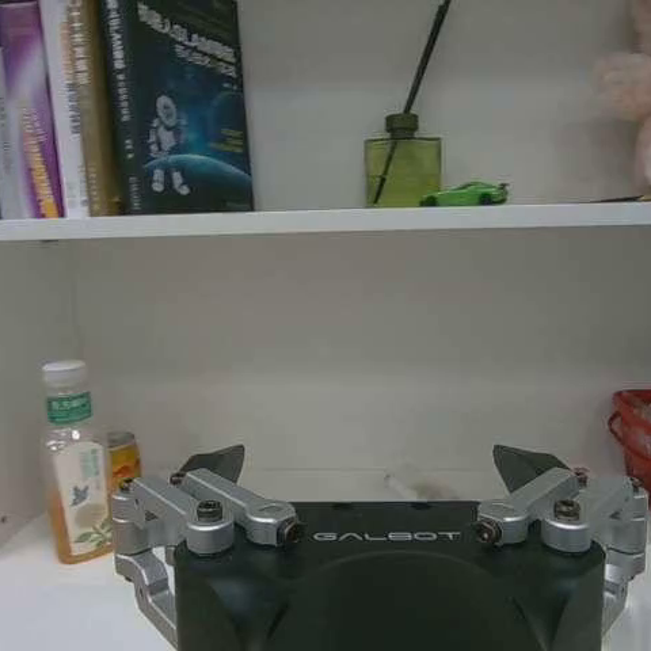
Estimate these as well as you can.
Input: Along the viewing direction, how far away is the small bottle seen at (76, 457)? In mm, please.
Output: 526 mm.
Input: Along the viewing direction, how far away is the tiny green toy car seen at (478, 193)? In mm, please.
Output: 484 mm.
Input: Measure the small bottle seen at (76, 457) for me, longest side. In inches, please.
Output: 8.1 in.
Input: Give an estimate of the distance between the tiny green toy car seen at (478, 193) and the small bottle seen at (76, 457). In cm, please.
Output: 46.3 cm.
